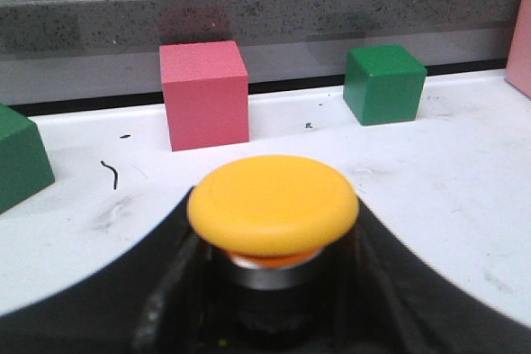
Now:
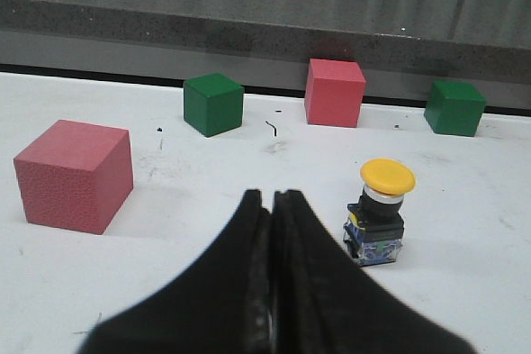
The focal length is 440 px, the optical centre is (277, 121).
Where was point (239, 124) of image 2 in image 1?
[51, 180]
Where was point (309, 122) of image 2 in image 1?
[173, 147]
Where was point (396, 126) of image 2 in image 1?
[307, 125]
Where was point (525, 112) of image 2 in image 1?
[470, 66]
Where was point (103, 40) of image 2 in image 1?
out of view
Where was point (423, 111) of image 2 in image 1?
[342, 91]
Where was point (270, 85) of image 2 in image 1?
[112, 93]
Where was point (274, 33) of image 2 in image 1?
[90, 15]
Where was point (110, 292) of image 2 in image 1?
out of view
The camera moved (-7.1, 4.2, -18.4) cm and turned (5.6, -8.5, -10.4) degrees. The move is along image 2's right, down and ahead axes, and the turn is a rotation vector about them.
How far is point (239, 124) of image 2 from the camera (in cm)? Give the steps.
Same point in image 1: (51, 180)
Lens distortion: small
Without the rotation = (51, 180) rotated by (-5.6, 8.5, 10.4) degrees = (115, 185)
Disparity in x = 115 - 239 = -124 px
Pixels from centre = 115 - 277 = -162 px
Depth = (focal length × move right - pixels from centre × move ahead) / disparity = (440 × (-7.1) - (-162) × (-18.4)) / (-124) = (-3124 - 2980.8) / (-124) = -6104.8 / (-124) = 49.2 cm
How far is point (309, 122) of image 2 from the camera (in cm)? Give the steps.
Same point in image 1: (173, 147)
Lens distortion: small
Without the rotation = (173, 147) rotated by (-5.6, 8.5, 10.4) degrees = (232, 176)
Disparity in x = 232 - 309 = -77 px
Pixels from centre = 232 - 277 = -45 px
Depth = (focal length × move right - pixels from centre × move ahead) / disparity = (440 × (-7.1) - (-45) × (-18.4)) / (-77) = (-3124 - 828) / (-77) = -3952 / (-77) = 51.3 cm
